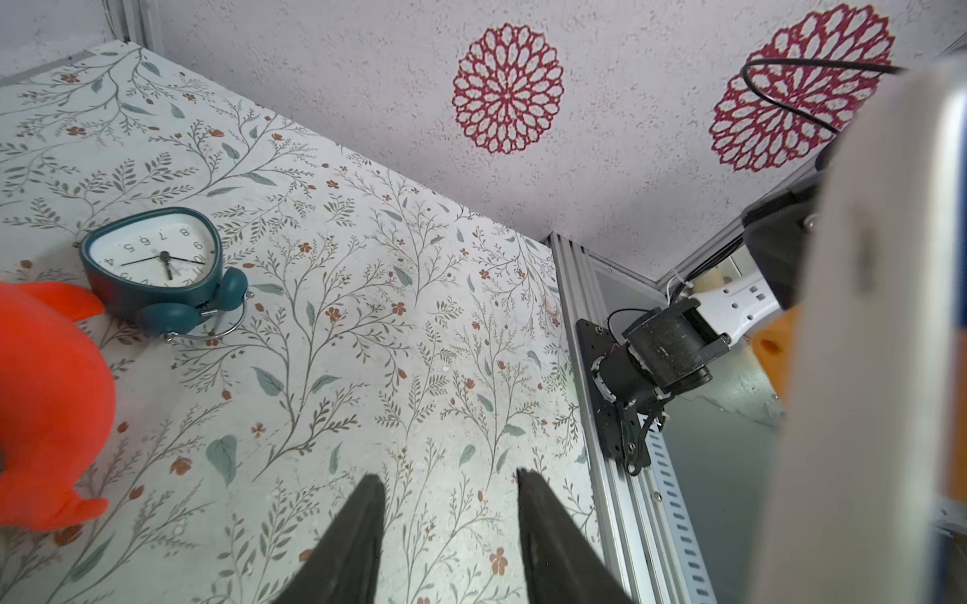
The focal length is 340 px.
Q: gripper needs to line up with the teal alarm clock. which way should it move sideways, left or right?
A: Left
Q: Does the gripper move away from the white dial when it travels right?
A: Yes
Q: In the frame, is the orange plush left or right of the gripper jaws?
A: Left
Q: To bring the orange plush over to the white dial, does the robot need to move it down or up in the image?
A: Up
